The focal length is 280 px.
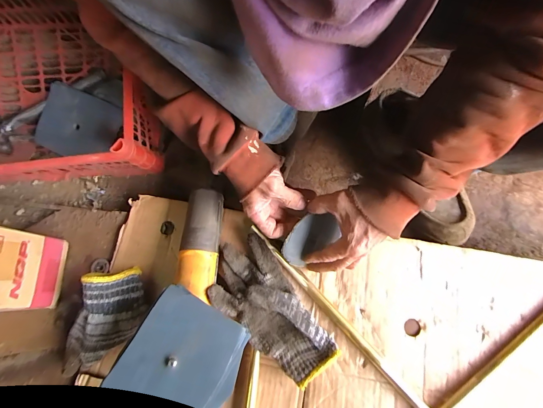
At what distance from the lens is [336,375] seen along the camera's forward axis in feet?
1.35

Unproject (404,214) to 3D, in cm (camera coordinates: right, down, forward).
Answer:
(15.6, 1.2, 33.4)

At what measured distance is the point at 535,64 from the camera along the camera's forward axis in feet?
0.72

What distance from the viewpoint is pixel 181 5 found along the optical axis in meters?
0.19

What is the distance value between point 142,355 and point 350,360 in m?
0.28

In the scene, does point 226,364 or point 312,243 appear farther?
point 312,243

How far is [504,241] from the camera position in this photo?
502mm

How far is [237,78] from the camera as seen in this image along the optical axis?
0.941 ft

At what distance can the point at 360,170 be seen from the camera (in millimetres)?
529

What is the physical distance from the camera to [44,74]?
1.787 feet

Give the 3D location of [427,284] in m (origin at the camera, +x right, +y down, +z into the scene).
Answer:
(0.243, 0.125, 0.441)

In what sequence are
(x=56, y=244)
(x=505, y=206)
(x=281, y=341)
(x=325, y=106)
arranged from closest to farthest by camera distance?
(x=325, y=106), (x=281, y=341), (x=56, y=244), (x=505, y=206)

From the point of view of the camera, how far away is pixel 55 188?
20.89 inches

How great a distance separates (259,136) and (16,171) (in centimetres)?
37.9

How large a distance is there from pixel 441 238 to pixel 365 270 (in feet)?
0.46

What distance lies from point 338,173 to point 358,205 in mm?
229

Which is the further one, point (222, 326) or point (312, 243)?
point (312, 243)

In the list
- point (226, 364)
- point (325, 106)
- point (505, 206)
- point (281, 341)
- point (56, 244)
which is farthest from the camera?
point (505, 206)

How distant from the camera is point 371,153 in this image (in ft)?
1.66

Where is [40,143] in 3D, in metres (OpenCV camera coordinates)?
(-0.433, -0.114, 0.533)

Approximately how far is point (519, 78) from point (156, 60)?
0.34 metres

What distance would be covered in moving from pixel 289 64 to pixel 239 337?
307mm

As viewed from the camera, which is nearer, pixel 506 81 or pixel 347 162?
pixel 506 81
